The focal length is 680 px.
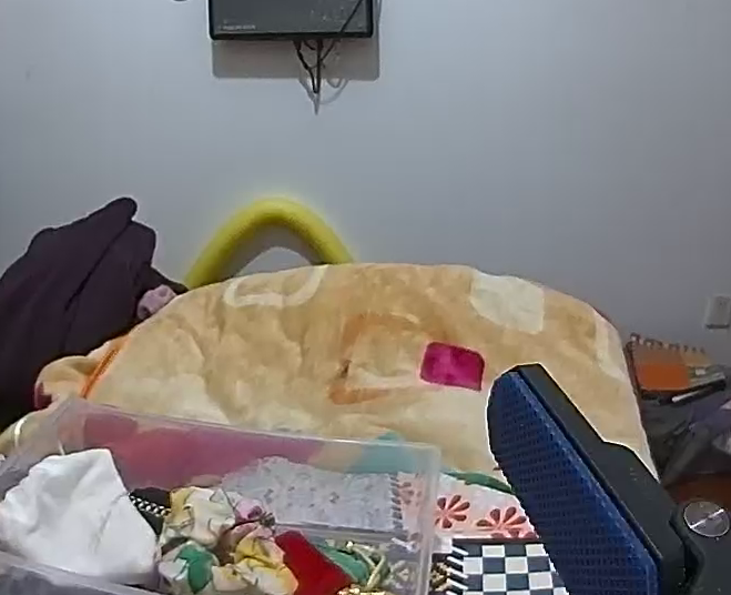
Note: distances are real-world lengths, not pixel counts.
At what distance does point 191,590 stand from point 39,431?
181 mm

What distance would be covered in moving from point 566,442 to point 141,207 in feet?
5.91

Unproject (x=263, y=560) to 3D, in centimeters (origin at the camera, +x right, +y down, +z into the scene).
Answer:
(-4.5, 13.4, 32.8)

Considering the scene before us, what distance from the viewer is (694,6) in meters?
1.54

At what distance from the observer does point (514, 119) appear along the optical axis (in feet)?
5.45

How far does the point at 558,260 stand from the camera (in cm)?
179.2

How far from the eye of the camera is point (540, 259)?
5.877ft

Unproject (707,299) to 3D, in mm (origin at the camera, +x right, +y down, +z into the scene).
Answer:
(1004, 44, 1826)

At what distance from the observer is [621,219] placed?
1747 mm

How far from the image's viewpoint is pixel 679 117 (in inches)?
64.69

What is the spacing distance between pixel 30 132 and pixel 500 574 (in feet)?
5.75

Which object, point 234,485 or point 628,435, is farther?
point 628,435

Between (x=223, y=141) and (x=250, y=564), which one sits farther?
(x=223, y=141)

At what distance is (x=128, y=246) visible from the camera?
44.24 inches

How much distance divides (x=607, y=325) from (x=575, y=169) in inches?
31.60

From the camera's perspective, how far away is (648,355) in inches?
67.58

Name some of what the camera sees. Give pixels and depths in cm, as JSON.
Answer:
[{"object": "white pouch", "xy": [78, 520], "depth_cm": 35.5}]
